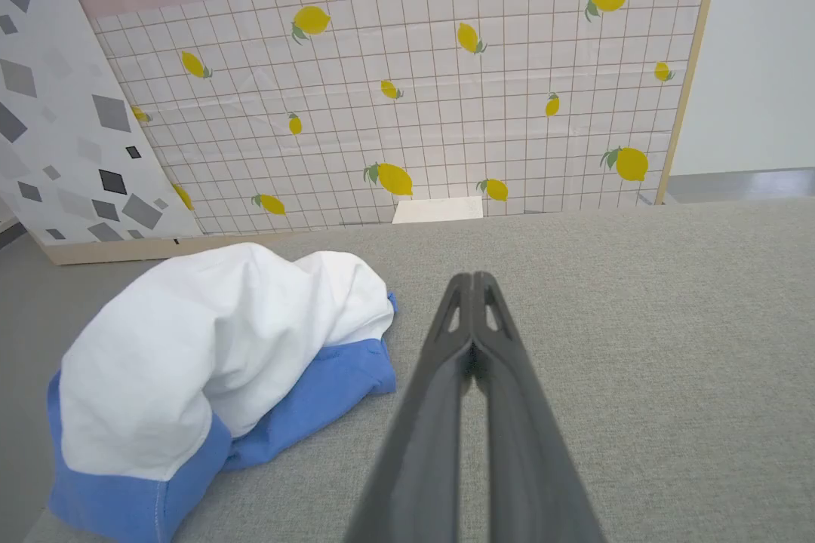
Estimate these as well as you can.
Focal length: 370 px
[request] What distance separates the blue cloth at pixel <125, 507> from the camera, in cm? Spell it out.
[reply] eighteen centimetres
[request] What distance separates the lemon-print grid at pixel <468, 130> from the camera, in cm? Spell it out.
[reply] eighty-nine centimetres
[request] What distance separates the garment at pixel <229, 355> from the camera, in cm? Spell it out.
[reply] twenty-one centimetres
